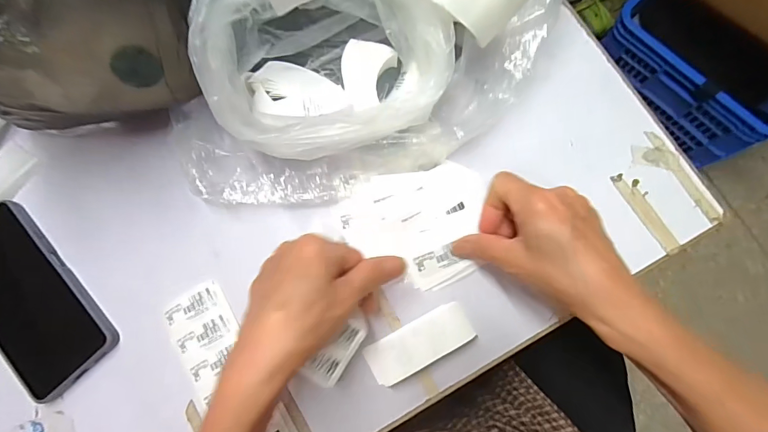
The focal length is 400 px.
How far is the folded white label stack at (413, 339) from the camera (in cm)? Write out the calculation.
Endpoints: (371, 371), (467, 316)
Real size ≈ 8.7 cm
Size in the image = √((467 − 371)² + (371 − 316)²) = 111 px
Depth = focal length × real size ÷ size in the image = 400 × 8.7 ÷ 111 = 31.4 cm
